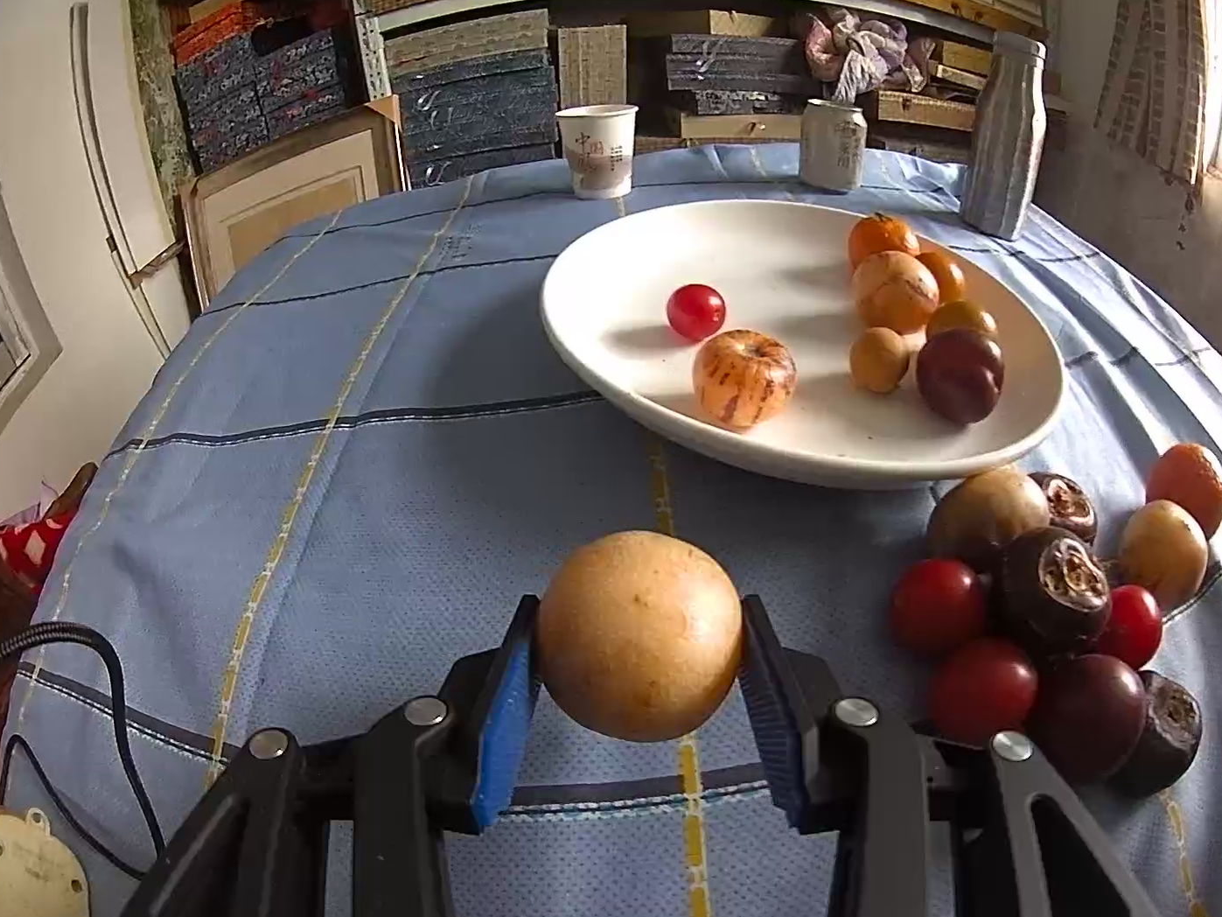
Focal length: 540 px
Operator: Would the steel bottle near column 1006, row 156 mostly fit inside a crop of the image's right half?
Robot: Yes
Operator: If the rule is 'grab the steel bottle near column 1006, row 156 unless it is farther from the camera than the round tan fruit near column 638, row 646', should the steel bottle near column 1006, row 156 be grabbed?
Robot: No
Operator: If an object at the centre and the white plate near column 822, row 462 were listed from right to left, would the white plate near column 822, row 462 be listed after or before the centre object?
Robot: Before
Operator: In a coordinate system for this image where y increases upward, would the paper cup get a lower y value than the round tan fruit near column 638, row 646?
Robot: No
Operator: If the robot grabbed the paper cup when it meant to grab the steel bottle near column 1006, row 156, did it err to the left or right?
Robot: Left
